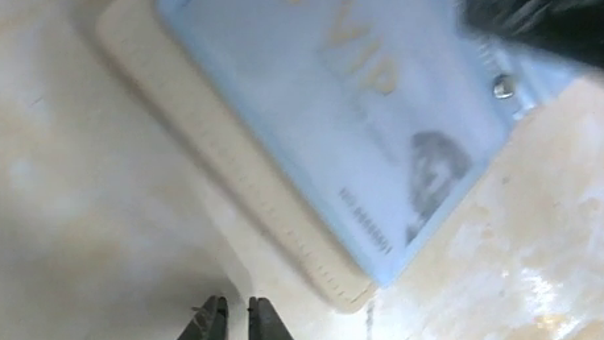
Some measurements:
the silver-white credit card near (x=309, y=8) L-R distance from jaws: 1.8 cm to the right
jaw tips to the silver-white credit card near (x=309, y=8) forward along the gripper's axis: 4.9 cm
